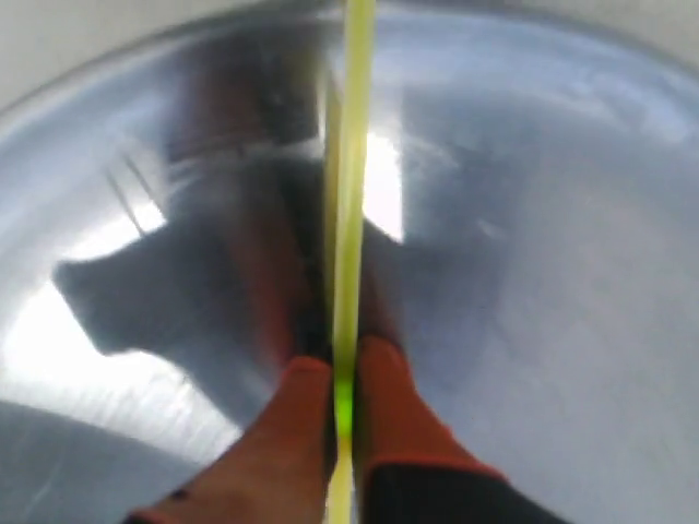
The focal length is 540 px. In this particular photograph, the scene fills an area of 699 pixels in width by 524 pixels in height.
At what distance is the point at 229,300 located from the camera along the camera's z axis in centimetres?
12.1

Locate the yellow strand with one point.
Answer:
(352, 164)

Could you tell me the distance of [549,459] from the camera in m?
0.14

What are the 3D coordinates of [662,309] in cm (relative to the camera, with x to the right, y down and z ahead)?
(7.4, 1.7, 12.9)

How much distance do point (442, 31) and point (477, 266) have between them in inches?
2.06

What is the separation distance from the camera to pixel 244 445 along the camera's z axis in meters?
0.08

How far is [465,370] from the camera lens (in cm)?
13.1

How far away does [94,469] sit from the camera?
128 mm

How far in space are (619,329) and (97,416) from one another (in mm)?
124

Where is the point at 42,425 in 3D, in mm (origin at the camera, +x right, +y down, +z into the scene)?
(-69, 42, 123)

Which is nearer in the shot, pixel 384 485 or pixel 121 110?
pixel 384 485

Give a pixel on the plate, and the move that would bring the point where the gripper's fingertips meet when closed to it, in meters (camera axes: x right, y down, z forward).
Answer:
(546, 274), offset (0.046, -0.024, 0.005)

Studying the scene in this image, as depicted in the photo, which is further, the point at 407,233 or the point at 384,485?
the point at 407,233

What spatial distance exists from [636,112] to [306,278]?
3.01 inches

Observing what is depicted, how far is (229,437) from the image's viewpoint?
0.422 feet

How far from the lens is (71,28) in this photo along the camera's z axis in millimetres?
104

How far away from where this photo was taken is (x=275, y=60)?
0.338ft

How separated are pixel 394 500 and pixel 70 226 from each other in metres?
0.08
